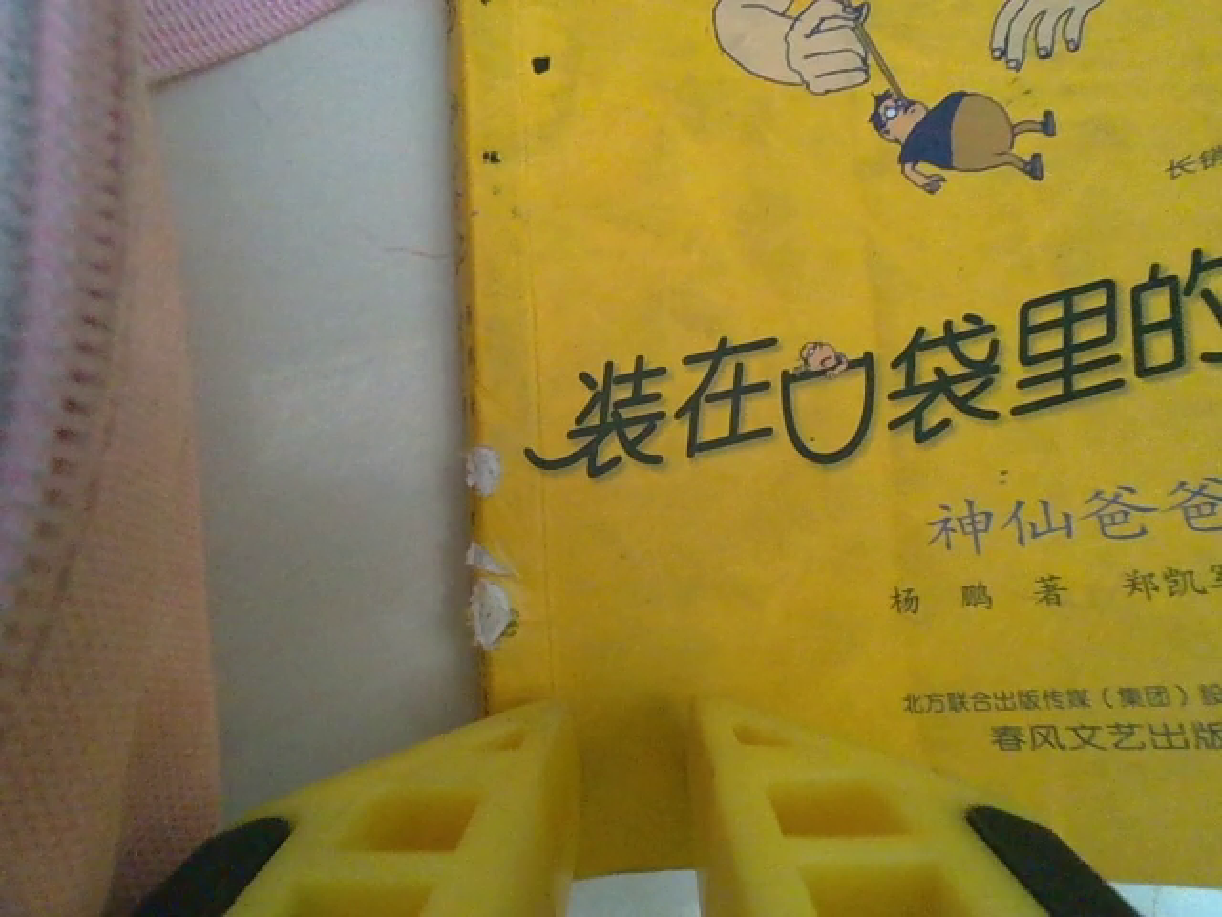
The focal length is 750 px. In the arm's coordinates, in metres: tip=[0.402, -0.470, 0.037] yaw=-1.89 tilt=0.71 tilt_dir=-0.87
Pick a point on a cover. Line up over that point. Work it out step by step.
Cover: at (860, 383)
Spot straight below the gripper: (624, 737)
Offset right in the image ≈ 0.025 m
Offset up in the image ≈ 0.044 m
Image right, in the arm's axes = (cos(yaw), sin(yaw)) = (cos(-1.89), sin(-1.89)) = (-0.314, -0.949)
Image up, in the arm's axes = (-sin(yaw), cos(yaw)) = (0.949, -0.314)
Move = offset right × image right + offset up × image up = 0.025 × (-0.314, -0.949) + 0.044 × (0.949, -0.314) = (0.034, -0.038) m
Target = tip + move = (0.402, -0.470) + (0.034, -0.038) = (0.436, -0.508) m
Distance to move = √(0.034² + (-0.038)²) = 0.051 m
Lined up before the move (within 0.02 m)? 0.051 ≥ 0.02, so no
